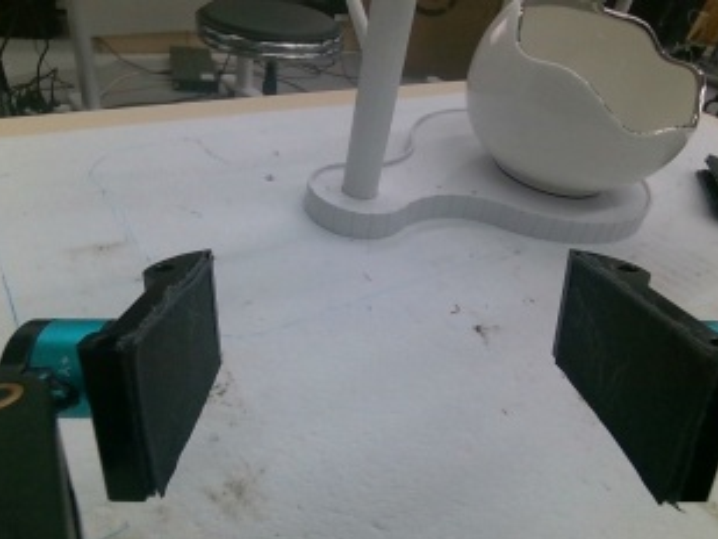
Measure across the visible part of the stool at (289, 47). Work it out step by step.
True size ≈ 27.1 cm
Edge pixels: (212, 47), (340, 47)
Size in pixels = 340 - 212 = 128 px
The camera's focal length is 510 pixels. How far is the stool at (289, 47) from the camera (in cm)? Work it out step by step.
Distance = focal length × true size / size in pixels = 510 × 27.1 / 128 = 108.0 cm
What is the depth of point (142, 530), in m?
0.14
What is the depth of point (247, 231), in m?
0.26
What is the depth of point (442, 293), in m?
0.25
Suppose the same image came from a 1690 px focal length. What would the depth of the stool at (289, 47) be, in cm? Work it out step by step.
Distance = focal length × true size / size in pixels = 1690 × 27.1 / 128 = 357.8 cm
